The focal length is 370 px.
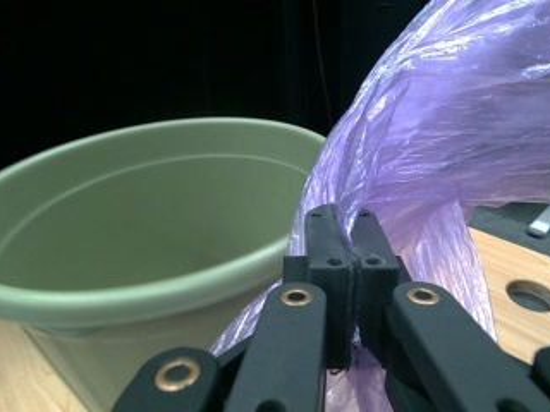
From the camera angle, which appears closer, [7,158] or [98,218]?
[98,218]

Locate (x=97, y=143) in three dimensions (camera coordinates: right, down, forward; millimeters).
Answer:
(-131, -47, 288)

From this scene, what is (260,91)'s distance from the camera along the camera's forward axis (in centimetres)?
166.5

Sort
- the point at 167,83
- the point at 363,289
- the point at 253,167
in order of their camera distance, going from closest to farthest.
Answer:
the point at 363,289
the point at 253,167
the point at 167,83

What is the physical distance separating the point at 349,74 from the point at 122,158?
1459 millimetres

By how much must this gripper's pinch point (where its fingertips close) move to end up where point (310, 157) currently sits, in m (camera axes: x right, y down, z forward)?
(0.008, -0.042, 0.161)

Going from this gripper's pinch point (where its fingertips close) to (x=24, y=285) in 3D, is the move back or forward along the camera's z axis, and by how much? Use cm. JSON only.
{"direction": "forward", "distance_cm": 10.9}

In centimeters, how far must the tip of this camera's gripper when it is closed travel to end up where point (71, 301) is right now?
10.6

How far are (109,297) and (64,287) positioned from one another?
0.407ft

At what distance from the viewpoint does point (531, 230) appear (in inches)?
57.58

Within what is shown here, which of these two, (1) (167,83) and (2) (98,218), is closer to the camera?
(2) (98,218)

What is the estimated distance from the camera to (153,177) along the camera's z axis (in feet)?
1.03

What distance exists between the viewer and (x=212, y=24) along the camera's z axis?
1462mm

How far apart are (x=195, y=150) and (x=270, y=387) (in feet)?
0.95

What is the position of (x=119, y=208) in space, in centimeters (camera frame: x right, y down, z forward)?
(-11.9, 0.2, 29.8)

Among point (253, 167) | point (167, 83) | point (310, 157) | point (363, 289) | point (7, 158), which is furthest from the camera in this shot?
point (167, 83)

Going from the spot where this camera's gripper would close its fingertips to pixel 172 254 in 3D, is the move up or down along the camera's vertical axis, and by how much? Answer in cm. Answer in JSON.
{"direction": "down", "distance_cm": 3.6}

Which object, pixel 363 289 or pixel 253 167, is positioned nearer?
pixel 363 289

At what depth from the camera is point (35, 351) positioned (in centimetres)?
37.2

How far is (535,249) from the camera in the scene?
4.556ft

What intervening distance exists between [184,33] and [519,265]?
1.39 m

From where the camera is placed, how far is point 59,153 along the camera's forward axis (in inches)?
10.64

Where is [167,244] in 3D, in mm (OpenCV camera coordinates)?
(-90, 33, 325)

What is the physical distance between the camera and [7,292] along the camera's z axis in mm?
149

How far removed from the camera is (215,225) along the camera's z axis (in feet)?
1.10

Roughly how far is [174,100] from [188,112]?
0.239 ft
